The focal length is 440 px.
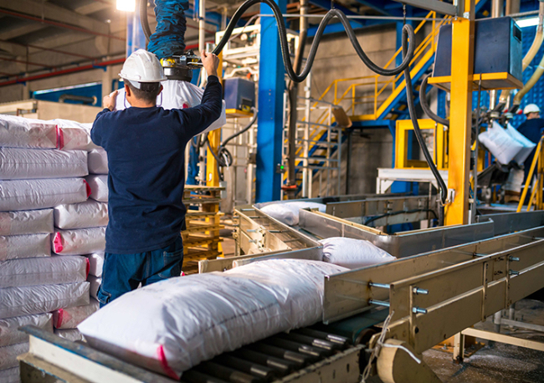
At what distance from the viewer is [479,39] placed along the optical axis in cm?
385

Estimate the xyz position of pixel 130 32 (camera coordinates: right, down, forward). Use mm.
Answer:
(-1526, -1715, 4754)

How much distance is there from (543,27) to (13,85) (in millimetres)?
22018

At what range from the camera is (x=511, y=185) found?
7.90m

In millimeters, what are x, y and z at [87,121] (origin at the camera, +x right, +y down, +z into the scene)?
(-3337, -1264, 7992)

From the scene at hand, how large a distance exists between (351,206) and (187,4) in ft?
8.07

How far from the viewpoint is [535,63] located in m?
9.88

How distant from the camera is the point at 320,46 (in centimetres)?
1376

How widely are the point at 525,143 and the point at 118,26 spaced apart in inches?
512

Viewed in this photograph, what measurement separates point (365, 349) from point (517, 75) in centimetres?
348

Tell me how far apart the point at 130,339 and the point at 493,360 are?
3.32 metres

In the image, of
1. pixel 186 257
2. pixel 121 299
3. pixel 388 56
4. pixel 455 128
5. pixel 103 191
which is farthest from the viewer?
pixel 388 56

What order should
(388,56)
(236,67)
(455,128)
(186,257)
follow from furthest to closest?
(388,56) → (236,67) → (186,257) → (455,128)

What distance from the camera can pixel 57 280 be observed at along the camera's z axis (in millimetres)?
2877

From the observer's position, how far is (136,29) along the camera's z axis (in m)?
4.65

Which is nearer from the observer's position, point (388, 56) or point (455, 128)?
point (455, 128)

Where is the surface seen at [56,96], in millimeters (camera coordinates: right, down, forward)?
(-9273, -4087, 19016)

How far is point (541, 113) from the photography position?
31.2 ft

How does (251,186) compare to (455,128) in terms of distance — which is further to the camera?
(251,186)

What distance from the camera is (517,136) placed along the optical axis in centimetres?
707

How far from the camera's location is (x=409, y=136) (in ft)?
37.2

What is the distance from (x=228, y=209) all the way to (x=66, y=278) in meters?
10.2

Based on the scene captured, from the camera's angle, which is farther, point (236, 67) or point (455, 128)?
point (236, 67)
